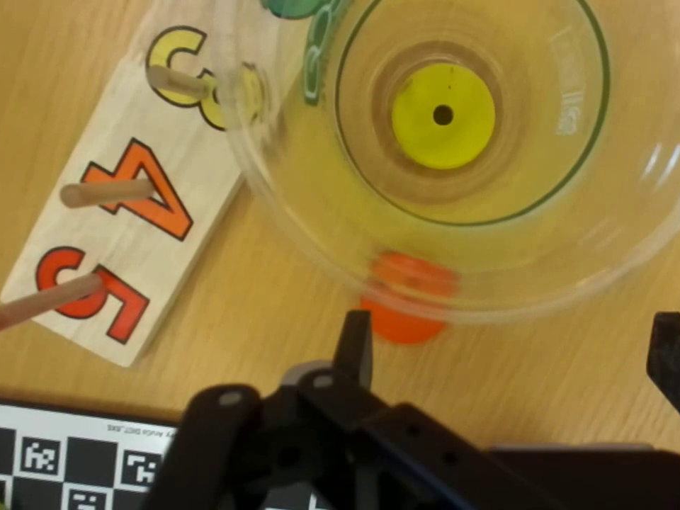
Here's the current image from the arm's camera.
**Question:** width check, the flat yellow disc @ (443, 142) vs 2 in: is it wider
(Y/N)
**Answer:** N

